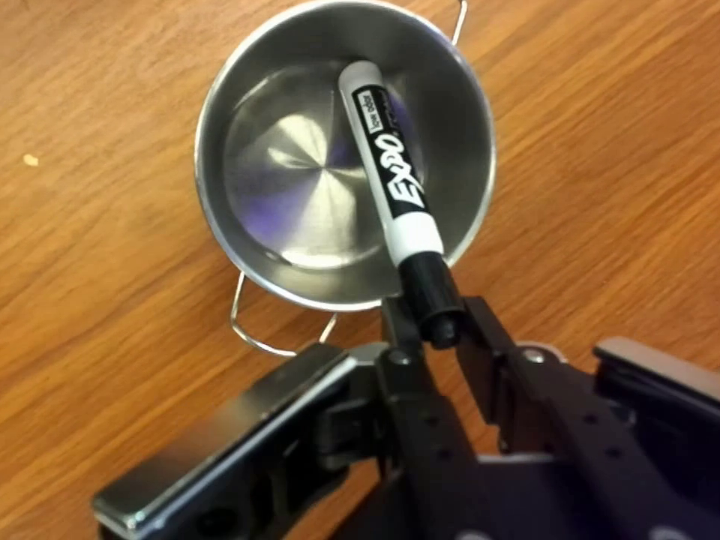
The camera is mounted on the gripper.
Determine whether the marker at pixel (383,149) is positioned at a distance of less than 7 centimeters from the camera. No
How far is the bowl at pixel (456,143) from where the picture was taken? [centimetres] It's 19.5 centimeters away.
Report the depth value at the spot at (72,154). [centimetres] Looks like 21.7 centimeters.
